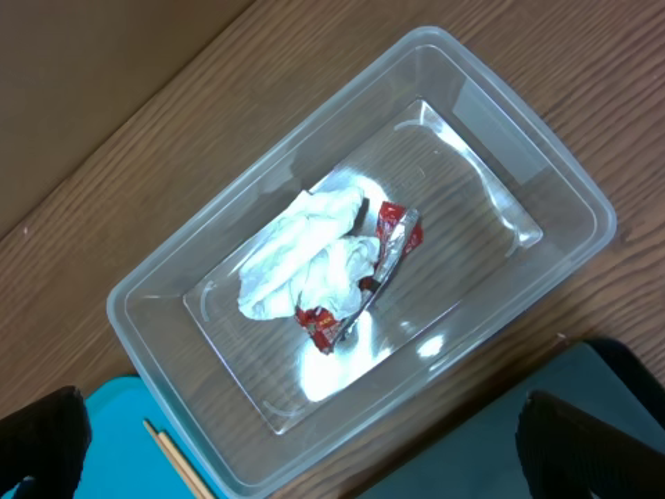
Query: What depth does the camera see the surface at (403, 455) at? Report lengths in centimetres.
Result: around 39.0 cm
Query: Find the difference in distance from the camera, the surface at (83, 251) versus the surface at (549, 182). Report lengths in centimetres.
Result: around 13.2 cm
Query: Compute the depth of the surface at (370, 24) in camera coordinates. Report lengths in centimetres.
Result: around 41.5 cm
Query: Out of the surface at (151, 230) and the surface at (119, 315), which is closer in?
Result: the surface at (119, 315)
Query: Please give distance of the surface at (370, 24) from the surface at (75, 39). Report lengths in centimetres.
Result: around 25.3 cm
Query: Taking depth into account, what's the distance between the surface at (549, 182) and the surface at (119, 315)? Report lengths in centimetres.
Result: around 32.1 cm
